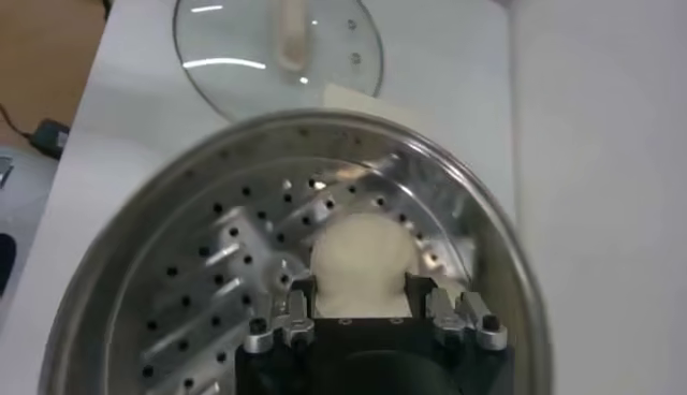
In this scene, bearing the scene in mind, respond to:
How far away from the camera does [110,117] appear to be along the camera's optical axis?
0.405m

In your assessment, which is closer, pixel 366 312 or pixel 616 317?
pixel 366 312

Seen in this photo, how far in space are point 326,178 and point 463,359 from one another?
0.191 metres

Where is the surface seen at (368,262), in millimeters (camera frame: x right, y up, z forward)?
(15, -38, 229)

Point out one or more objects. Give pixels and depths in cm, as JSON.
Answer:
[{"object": "tray", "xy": [193, 268], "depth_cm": 25.5}]

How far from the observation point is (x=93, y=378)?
7.70 inches

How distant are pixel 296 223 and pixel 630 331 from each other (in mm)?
386

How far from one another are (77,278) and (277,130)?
0.491ft

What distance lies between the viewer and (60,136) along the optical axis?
1.004 meters

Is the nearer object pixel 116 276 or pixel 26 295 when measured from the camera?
pixel 116 276

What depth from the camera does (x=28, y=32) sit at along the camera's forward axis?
43.22 inches

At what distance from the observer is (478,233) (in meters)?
0.290

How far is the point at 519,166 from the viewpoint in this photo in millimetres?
568

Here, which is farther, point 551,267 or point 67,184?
point 551,267

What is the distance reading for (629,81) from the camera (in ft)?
1.409

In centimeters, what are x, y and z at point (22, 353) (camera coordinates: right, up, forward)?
(-30.4, -14.0, 32.9)

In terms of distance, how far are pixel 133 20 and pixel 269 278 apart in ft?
1.297

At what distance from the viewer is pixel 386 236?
236mm
